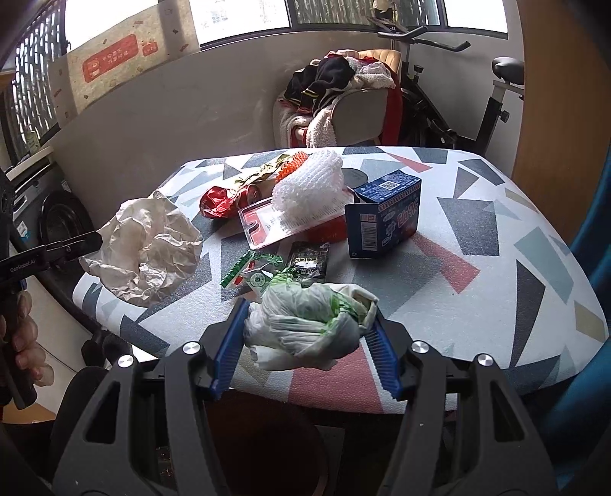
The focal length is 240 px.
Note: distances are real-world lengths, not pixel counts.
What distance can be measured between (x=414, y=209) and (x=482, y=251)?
0.114 metres

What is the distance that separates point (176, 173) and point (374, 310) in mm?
753

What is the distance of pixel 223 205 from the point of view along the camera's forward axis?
37.1 cm

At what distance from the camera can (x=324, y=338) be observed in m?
0.080

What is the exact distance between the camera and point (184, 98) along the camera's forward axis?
954mm

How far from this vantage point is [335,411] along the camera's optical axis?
0.169m

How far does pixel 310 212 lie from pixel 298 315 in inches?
8.25

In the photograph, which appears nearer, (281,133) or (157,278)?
(157,278)

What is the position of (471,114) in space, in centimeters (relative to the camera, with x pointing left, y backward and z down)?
(-89.6, -88.4, -70.3)

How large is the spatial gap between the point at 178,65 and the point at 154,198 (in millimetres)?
1194

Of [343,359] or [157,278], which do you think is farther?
[343,359]

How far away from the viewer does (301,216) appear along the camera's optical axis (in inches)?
11.42

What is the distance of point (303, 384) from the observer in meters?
0.185

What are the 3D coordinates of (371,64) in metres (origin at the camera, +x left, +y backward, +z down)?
(-0.281, -0.754, -0.766)

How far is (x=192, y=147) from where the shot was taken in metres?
1.147

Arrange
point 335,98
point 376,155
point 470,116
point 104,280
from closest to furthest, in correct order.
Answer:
point 104,280, point 376,155, point 335,98, point 470,116

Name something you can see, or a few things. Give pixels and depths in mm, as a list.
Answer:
- bagged wad (305, 320): 87 mm
- table (477, 297): 205 mm

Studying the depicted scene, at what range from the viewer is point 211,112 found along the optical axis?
1072mm
